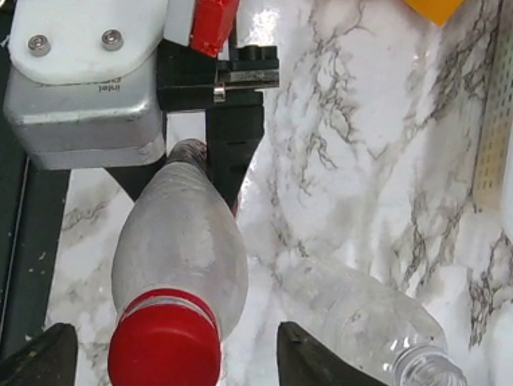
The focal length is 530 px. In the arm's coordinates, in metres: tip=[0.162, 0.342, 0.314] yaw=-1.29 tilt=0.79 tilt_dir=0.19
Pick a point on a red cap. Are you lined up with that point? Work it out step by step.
Red cap: pixel (164, 343)
Spot straight below the gripper: (175, 334)
Offset right in the picture ≈ -0.003 m
Offset up in the picture ≈ 0.000 m
Picture right, in the arm's axes = (cos(yaw), sin(yaw)) = (cos(-1.29), sin(-1.29)) = (0.277, -0.961)
Picture up, in the arm's axes = (-sin(yaw), cos(yaw)) = (0.961, 0.277)
Move = offset right × picture right + offset up × picture up = -0.003 × (0.277, -0.961) + 0.000 × (0.961, 0.277) = (-0.001, 0.003) m
Target = tip + move = (0.162, 0.342) + (-0.001, 0.003) = (0.161, 0.345) m
Distance to move = √((-0.001)² + 0.003²) = 0.003 m
Lined up (within 0.02 m)? 0.003 < 0.02, so yes
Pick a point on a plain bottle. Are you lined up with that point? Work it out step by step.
Plain bottle: pixel (180, 262)
Spot straight below the gripper: (175, 334)
Offset right in the picture ≈ 0.004 m
Offset up in the picture ≈ 0.018 m
Picture right, in the arm's axes = (cos(yaw), sin(yaw)) = (cos(-1.29), sin(-1.29)) = (0.277, -0.961)
Picture up, in the arm's axes = (-sin(yaw), cos(yaw)) = (0.961, 0.277)
Move = offset right × picture right + offset up × picture up = 0.004 × (0.277, -0.961) + 0.018 × (0.961, 0.277) = (0.018, 0.001) m
Target = tip + move = (0.162, 0.342) + (0.018, 0.001) = (0.180, 0.343) m
Distance to move = √(0.018² + 0.001²) = 0.018 m
Lined up (within 0.02 m)? 0.018 < 0.02, so yes
